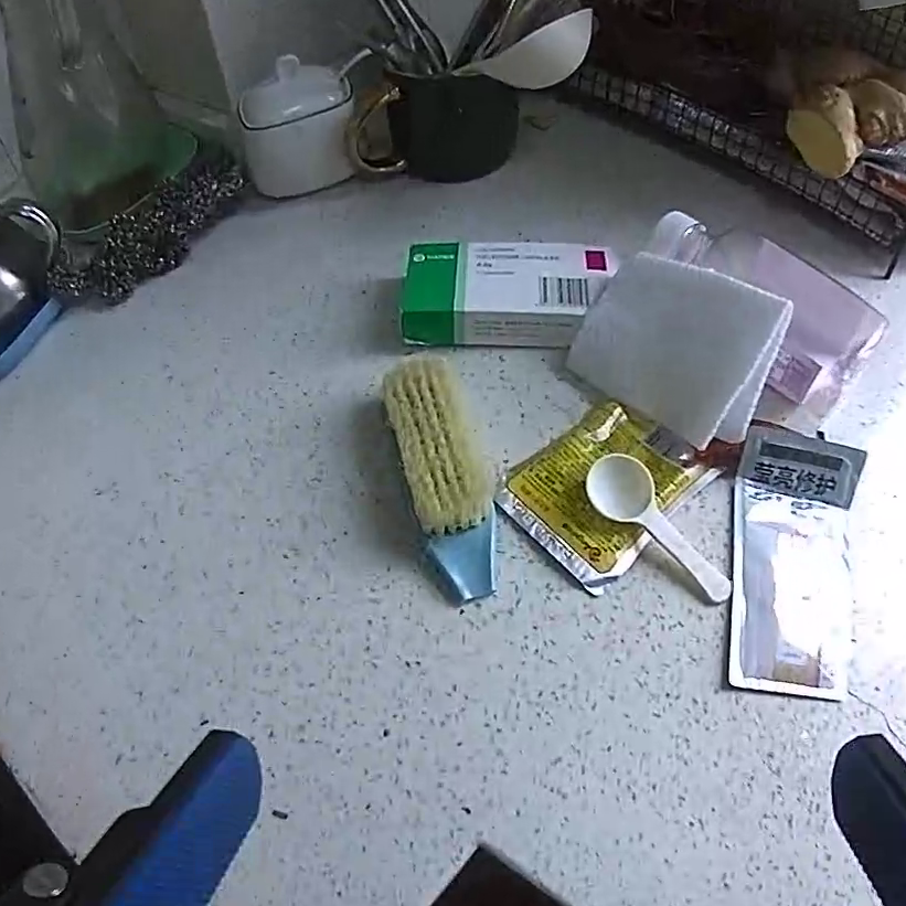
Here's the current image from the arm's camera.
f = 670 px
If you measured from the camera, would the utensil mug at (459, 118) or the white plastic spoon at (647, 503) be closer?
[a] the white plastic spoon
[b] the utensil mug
a
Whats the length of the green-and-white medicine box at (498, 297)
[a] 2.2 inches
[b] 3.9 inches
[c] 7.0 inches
b
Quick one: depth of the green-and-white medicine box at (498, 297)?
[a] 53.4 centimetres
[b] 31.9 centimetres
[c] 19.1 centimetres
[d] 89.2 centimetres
b
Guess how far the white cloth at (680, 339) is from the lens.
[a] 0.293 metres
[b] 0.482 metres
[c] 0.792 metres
a
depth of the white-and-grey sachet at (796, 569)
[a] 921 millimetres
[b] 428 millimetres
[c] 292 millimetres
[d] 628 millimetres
c
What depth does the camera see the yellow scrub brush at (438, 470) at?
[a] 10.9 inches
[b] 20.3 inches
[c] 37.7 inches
a
